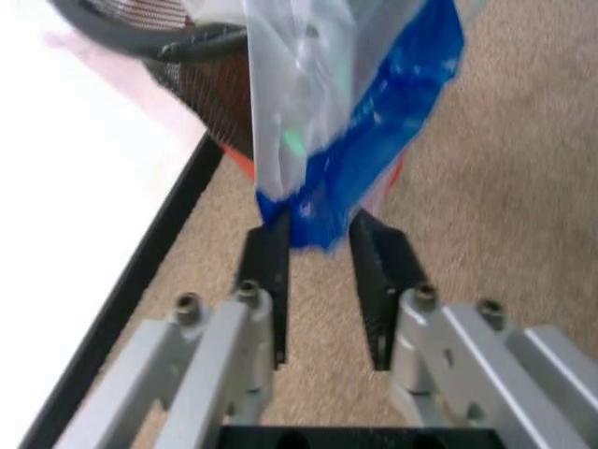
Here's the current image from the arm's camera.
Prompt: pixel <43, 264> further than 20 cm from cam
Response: yes

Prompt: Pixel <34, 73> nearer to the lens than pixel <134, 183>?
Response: yes

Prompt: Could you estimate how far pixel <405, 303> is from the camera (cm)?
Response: approx. 8.9 cm

